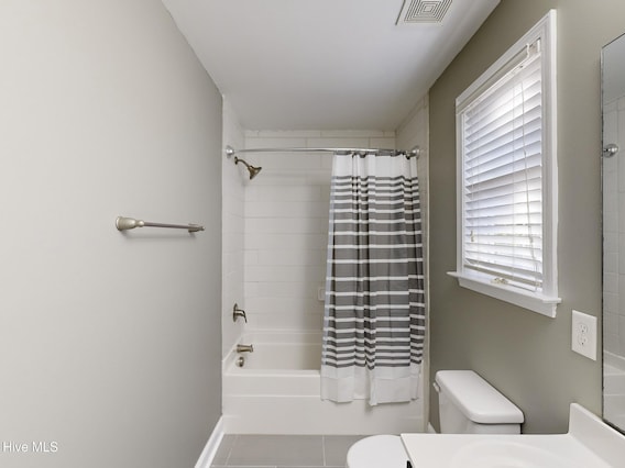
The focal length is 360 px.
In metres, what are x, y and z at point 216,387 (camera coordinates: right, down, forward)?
(-0.63, 1.00, 2.33)

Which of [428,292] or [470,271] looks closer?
[470,271]

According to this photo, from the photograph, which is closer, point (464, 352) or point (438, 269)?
point (464, 352)

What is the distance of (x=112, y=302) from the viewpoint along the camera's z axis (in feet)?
3.72

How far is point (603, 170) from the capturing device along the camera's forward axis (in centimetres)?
101

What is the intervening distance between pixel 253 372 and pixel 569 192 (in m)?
2.17

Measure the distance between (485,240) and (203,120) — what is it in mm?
1636

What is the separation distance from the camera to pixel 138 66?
4.23ft

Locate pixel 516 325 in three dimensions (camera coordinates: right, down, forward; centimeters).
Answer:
(82, 37, 143)

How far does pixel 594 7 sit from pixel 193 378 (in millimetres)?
2195

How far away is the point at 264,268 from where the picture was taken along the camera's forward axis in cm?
332

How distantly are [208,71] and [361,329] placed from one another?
1.92 m

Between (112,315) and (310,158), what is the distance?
8.16 feet

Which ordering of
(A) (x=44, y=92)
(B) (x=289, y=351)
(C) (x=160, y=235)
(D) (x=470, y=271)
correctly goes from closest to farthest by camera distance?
(A) (x=44, y=92) → (C) (x=160, y=235) → (D) (x=470, y=271) → (B) (x=289, y=351)

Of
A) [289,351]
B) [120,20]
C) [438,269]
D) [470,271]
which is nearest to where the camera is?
[120,20]

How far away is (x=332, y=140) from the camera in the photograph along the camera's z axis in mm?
3298

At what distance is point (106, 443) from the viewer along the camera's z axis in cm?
111

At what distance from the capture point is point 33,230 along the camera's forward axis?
2.65 ft

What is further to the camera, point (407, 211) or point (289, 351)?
point (289, 351)

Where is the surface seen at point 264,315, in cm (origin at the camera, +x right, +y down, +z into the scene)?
(-44, 76, 330)

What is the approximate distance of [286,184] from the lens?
3.32 m

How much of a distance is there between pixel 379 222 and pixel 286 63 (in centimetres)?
118

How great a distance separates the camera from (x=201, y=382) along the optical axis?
202 centimetres
